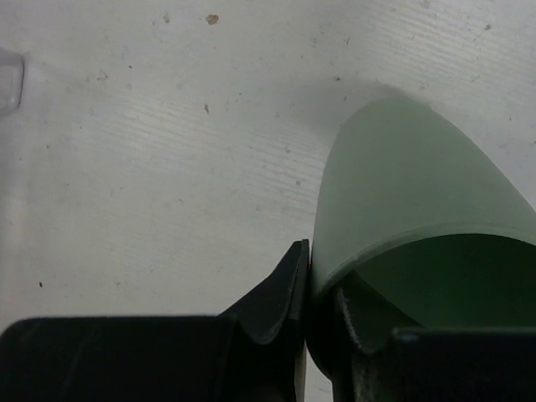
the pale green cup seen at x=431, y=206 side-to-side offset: 3.3 centimetres to the right
